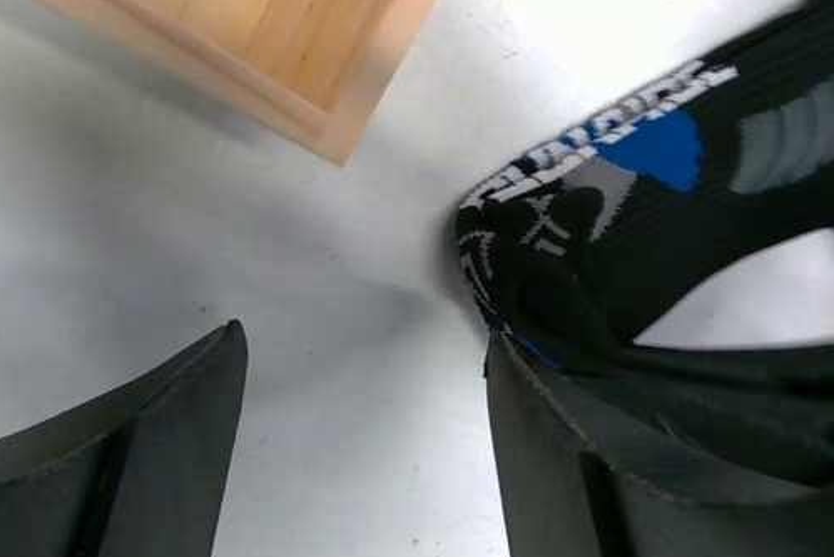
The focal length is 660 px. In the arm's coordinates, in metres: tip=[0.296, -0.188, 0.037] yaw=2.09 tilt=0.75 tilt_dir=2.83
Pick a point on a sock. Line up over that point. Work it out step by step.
Sock: at (788, 134)
Going straight down, the gripper lands at: (309, 298)
Offset right in the picture: about 0.171 m
Offset up in the picture: about 0.030 m
Picture right, in the arm's axes = (cos(yaw), sin(yaw)) = (cos(2.09), sin(2.09)) = (-0.496, 0.868)
Picture up, in the arm's axes = (-sin(yaw), cos(yaw)) = (-0.868, -0.496)
Move = offset right * picture right + offset up * picture up = 0.171 * (-0.496, 0.868) + 0.030 * (-0.868, -0.496) = (-0.111, 0.134) m
Target = tip + move = (0.296, -0.188) + (-0.111, 0.134) = (0.185, -0.054) m
Length of the move = sqrt((-0.111)^2 + 0.134^2) = 0.174 m
Lined up already (within 0.02 m)? 0.174 >= 0.02, so no
